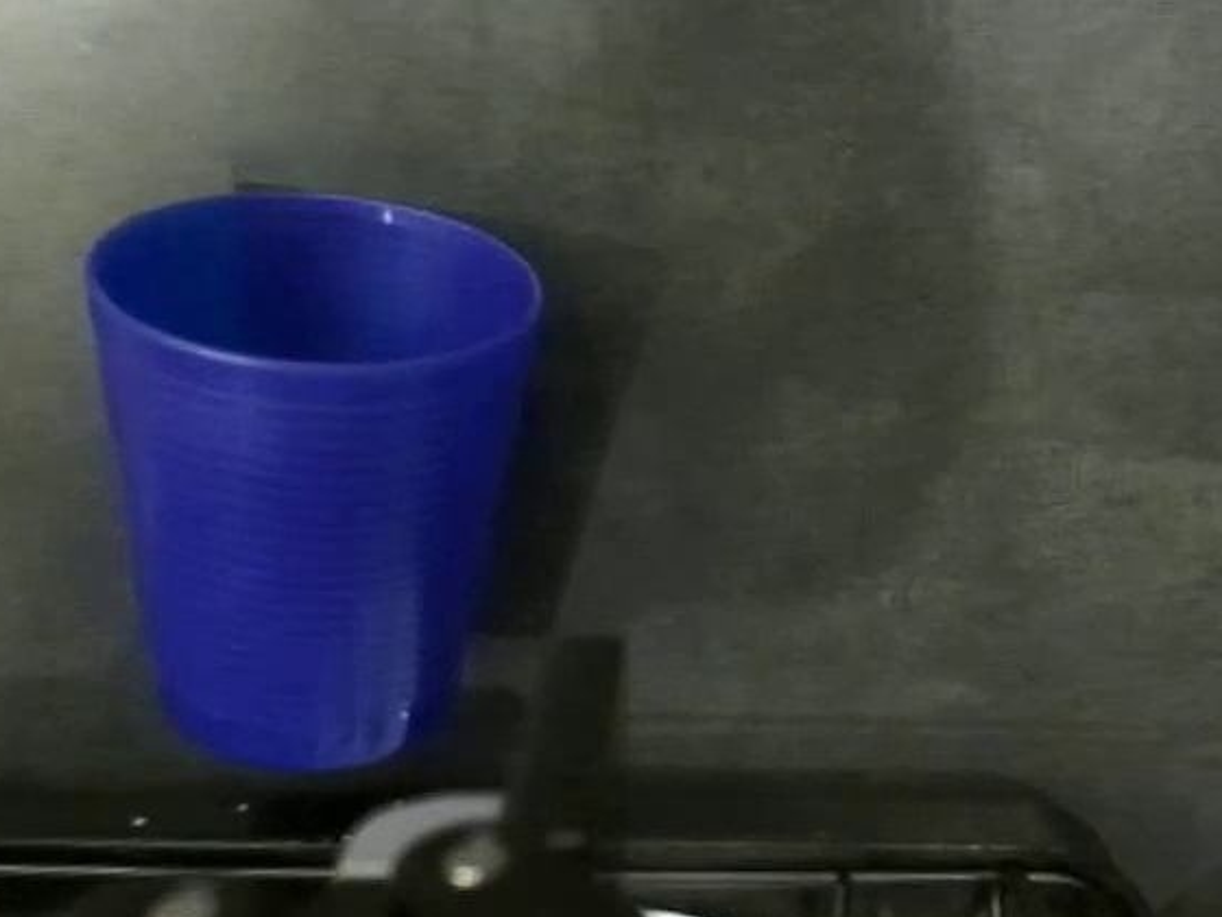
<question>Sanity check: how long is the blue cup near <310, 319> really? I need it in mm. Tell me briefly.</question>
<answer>The estimate for the length of the blue cup near <310, 319> is 113 mm.</answer>
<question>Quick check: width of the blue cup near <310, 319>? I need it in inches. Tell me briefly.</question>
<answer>The blue cup near <310, 319> is roughly 2.6 in across.</answer>
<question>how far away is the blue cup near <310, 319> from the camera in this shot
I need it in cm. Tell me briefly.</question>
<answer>The blue cup near <310, 319> is at a depth of 32.6 cm.</answer>
